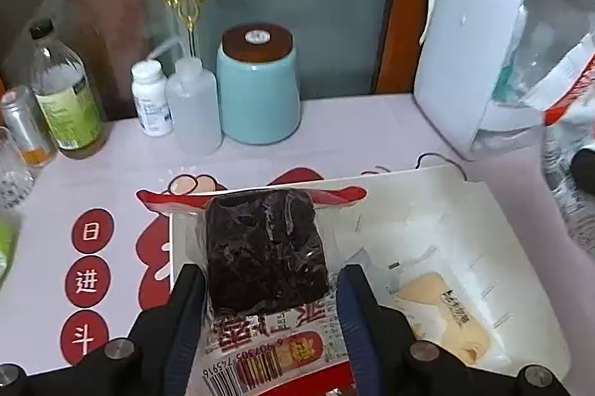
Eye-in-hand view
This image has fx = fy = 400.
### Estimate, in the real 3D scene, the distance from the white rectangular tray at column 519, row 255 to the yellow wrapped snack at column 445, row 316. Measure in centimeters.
About 9.1 centimeters.

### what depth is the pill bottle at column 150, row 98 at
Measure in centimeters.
About 48.6 centimeters.

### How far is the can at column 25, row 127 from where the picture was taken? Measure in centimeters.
About 45.4 centimeters.

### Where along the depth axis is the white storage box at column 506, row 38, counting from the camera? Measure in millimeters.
About 351 millimeters.

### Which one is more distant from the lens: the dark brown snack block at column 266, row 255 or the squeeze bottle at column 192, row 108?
The squeeze bottle.

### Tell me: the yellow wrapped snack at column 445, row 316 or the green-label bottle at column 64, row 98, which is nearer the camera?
The yellow wrapped snack.

